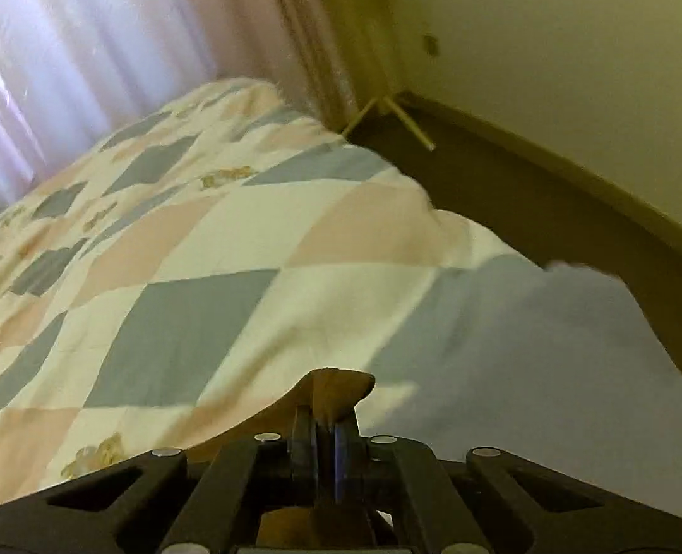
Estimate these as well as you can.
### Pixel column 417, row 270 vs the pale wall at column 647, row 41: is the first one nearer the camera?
yes

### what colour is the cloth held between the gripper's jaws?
brown

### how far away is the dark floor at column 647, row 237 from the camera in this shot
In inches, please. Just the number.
44.6

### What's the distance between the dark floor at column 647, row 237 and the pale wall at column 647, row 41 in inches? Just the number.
22.2

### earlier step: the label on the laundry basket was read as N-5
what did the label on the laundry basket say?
the laundry basket's label said N-5.

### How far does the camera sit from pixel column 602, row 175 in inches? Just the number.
47.9

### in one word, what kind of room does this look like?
bedroom

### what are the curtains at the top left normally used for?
they're for covering a window to block light and give privacy.

